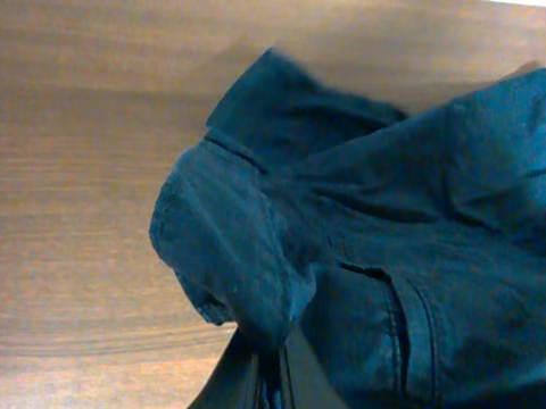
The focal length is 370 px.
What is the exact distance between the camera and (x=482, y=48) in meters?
0.483

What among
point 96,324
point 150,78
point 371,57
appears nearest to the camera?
point 96,324

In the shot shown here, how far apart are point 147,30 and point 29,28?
11.6 centimetres

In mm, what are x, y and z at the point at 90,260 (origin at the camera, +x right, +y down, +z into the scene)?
(-180, 56, 364)

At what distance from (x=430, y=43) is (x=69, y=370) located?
550 mm

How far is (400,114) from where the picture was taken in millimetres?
446

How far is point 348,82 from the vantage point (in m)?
0.440

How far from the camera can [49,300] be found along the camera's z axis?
353mm

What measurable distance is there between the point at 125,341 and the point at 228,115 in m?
0.254

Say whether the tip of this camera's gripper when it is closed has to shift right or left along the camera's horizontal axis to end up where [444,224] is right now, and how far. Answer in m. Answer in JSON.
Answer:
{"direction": "right", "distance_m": 0.193}

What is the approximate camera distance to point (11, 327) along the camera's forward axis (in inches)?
13.55

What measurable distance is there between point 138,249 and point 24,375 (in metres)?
0.153

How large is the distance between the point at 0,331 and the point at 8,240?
8.5 centimetres

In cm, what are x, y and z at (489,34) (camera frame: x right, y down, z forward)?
(28.9, -22.7, 48.7)

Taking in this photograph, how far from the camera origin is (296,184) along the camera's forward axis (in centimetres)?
39.3

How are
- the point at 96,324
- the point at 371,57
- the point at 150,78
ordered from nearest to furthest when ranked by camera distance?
the point at 96,324 → the point at 150,78 → the point at 371,57

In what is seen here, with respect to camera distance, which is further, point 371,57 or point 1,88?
point 371,57

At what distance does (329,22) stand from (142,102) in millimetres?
240

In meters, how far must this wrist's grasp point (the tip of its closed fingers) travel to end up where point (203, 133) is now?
0.332

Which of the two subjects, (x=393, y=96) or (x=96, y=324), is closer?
(x=96, y=324)

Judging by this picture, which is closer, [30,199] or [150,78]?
[30,199]

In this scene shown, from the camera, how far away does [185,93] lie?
1.313 ft

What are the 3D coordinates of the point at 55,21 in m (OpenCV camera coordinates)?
(-0.226, -0.191, 0.381)

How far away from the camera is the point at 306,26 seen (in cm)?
43.6

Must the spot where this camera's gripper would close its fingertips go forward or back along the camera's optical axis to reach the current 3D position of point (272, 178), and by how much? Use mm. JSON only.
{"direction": "forward", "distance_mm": 296}

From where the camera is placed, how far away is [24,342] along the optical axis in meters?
0.345

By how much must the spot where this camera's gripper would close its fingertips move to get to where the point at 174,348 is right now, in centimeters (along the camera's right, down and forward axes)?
(-9.8, 11.1, 27.6)
